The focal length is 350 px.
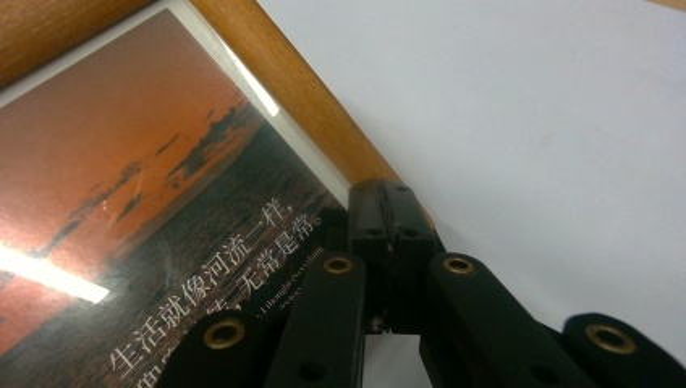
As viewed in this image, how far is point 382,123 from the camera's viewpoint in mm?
163

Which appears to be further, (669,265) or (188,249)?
(669,265)

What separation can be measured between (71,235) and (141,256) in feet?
0.054

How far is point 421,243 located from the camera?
76mm

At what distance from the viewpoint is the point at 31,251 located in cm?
8.2

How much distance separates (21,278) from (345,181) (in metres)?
0.086

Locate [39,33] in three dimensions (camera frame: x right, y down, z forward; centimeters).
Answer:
(-7.1, -3.8, 8.2)

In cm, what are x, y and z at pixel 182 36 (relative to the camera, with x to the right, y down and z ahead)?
(-4.4, -4.3, 9.5)

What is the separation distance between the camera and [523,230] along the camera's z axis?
0.448 feet

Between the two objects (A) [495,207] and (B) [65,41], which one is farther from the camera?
(A) [495,207]

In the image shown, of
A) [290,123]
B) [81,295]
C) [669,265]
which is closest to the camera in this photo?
[81,295]

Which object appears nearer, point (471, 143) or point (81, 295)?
point (81, 295)

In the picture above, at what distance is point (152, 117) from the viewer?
92 mm

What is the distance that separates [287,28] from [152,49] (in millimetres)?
120

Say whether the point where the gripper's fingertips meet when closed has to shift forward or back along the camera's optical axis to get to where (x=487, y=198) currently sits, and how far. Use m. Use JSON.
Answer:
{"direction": "forward", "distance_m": 0.031}

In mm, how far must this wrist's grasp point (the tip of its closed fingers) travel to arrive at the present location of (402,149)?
54

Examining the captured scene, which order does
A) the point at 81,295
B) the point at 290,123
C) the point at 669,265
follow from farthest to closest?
the point at 669,265, the point at 290,123, the point at 81,295

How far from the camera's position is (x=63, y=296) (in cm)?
8.3

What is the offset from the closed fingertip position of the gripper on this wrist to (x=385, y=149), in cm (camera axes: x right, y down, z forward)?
(1.0, -2.6, 4.4)

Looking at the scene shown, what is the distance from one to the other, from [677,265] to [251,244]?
15.2cm

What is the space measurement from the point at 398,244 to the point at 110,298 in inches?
2.82

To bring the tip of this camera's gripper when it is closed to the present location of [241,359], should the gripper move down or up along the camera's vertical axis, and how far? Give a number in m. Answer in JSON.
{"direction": "down", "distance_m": 0.018}

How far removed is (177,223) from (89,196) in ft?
0.070

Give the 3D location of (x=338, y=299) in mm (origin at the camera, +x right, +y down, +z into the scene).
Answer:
(-1, 19, 62)

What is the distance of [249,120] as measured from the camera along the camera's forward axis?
0.101 m

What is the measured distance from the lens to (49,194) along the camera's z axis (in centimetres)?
8.4

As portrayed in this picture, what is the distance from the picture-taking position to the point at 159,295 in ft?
0.293
